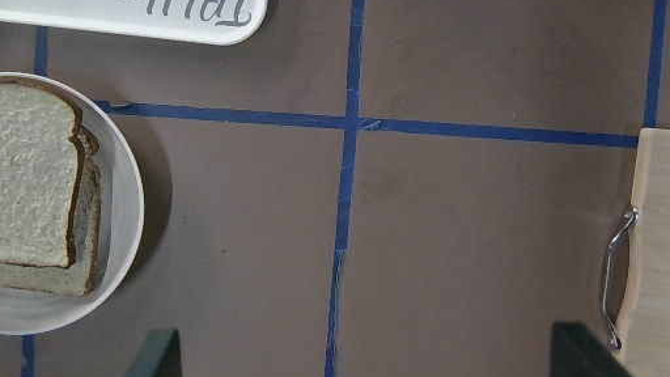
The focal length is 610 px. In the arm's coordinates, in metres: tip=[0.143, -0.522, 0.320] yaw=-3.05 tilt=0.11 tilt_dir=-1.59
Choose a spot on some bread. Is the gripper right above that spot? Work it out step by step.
Bread: pixel (7, 147)
Spot straight below the gripper: (329, 194)
Gap right in the picture ≈ -0.229 m
Gap up in the picture ≈ 0.043 m
Picture right, in the arm's axes = (cos(yaw), sin(yaw)) = (cos(-3.05), sin(-3.05)) = (-0.996, -0.091)
Picture up, in the arm's axes = (-sin(yaw), cos(yaw)) = (0.091, -0.996)
Move = gap right · picture right + gap up · picture up = -0.229 · (-0.996, -0.091) + 0.043 · (0.091, -0.996) = (0.232, -0.022) m
Target = tip + move = (0.143, -0.522) + (0.232, -0.022) = (0.375, -0.544) m
Length of the move = √(0.232² + (-0.022)²) = 0.233 m
Lined up (within 0.02 m)? 0.233 ≥ 0.02, so no
